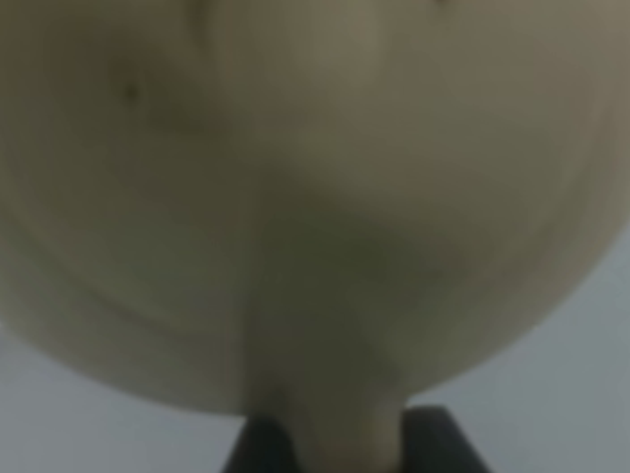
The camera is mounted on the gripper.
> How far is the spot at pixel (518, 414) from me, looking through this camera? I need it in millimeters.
468
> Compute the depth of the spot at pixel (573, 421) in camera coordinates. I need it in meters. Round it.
0.47
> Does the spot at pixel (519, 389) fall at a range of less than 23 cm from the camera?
No
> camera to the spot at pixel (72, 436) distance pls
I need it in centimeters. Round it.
52
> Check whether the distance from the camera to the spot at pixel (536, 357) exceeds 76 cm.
No
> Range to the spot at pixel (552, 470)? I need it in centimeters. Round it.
47
